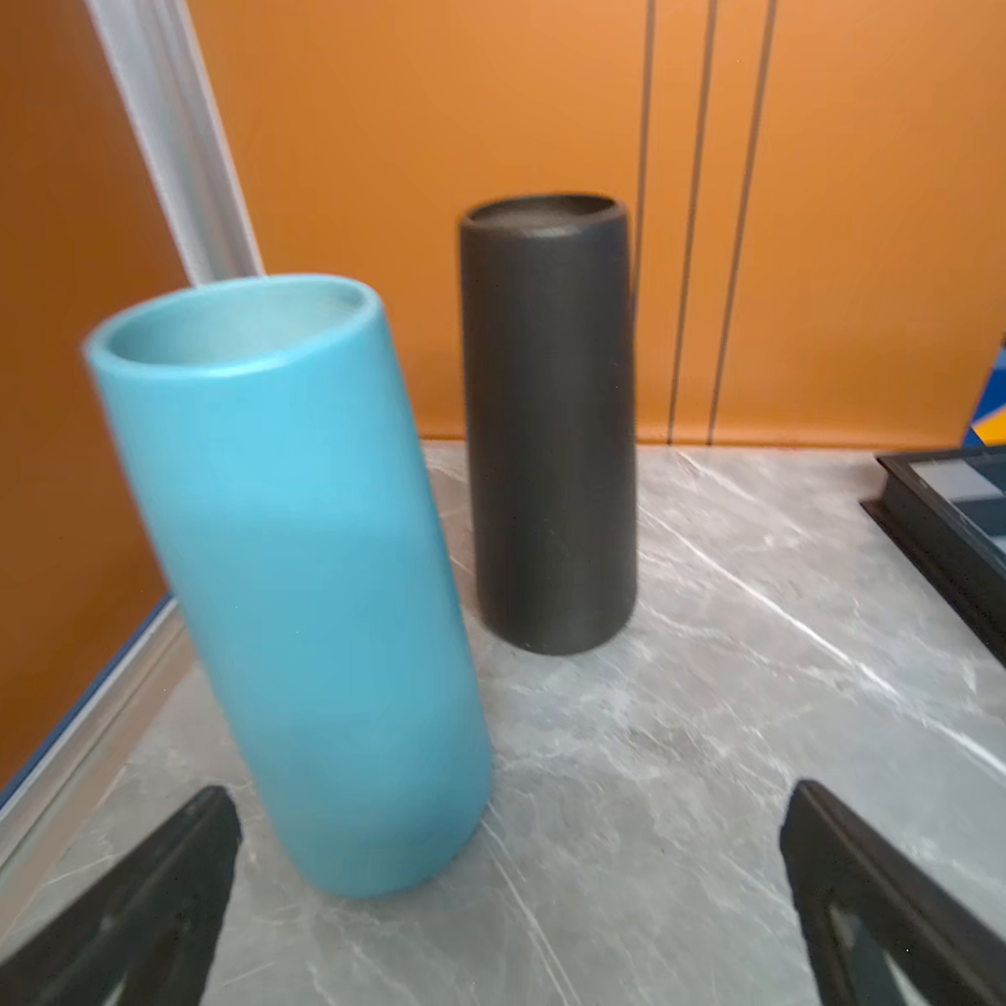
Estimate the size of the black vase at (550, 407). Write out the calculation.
True size ≈ 21.4 cm
Opposite edges: (541, 196), (561, 653)
Size in the image = √((561 - 541)² + (653 - 196)²) = 457 px
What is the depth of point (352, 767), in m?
0.18
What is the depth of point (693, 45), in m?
0.36
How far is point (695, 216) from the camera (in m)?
0.42
